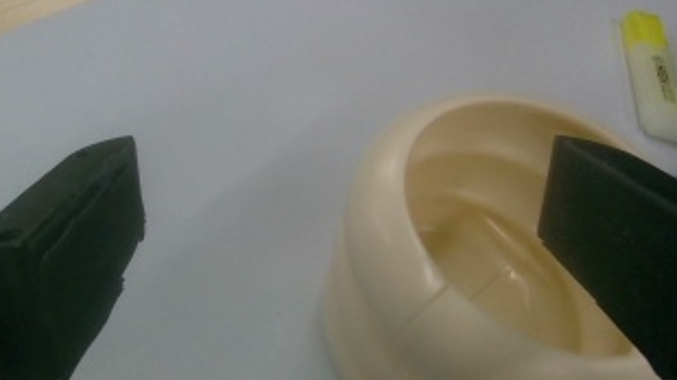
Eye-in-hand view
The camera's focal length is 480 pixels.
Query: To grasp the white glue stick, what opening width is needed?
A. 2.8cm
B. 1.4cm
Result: A
